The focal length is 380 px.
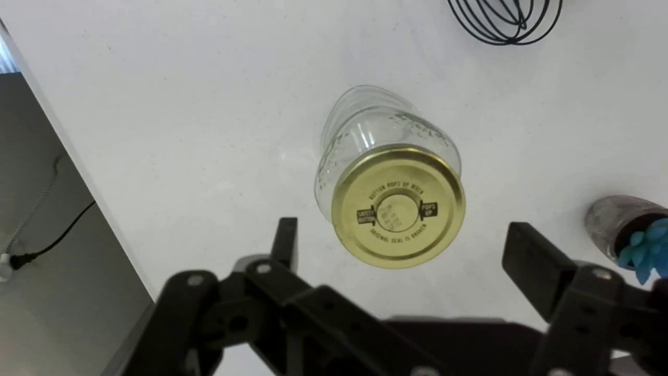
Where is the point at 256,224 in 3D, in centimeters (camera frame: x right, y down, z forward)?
(-8.1, 3.5, 39.1)

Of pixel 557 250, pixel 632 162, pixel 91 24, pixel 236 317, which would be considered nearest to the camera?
pixel 236 317

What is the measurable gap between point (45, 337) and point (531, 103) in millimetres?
819

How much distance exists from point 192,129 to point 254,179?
74 millimetres

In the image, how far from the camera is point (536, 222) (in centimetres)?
38.4

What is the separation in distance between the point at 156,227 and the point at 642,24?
479 millimetres

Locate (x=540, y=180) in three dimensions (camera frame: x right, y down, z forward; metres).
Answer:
(0.197, -0.008, 0.368)

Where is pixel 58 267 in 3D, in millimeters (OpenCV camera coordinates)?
(-515, 144, 714)

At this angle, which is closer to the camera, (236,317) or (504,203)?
(236,317)

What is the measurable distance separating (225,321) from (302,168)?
266 millimetres

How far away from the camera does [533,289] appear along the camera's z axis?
0.14 metres

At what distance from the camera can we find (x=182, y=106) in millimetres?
350

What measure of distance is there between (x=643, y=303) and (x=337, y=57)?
0.28m

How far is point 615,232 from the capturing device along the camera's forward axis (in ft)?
1.08

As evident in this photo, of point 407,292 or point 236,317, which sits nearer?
point 236,317

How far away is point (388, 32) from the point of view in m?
0.32

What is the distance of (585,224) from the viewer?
1.236 ft

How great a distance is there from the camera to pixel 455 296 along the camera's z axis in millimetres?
417

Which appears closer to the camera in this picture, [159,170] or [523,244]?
[523,244]

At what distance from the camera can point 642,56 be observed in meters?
0.33

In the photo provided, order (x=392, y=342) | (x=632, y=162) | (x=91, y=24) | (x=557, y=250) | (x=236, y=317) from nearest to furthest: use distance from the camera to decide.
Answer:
(x=392, y=342) < (x=236, y=317) < (x=557, y=250) < (x=91, y=24) < (x=632, y=162)

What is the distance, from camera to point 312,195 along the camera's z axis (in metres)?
0.38

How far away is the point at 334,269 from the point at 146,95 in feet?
0.81
